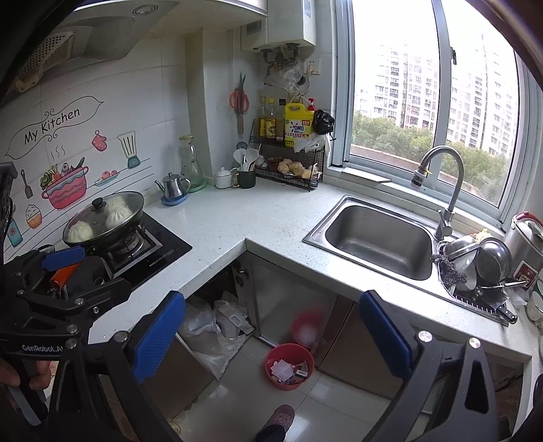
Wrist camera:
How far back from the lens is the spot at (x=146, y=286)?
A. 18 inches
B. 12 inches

A

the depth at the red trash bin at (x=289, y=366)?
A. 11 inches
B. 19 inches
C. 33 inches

C

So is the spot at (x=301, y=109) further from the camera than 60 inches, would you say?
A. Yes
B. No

B

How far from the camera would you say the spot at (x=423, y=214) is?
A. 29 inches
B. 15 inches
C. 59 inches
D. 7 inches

A

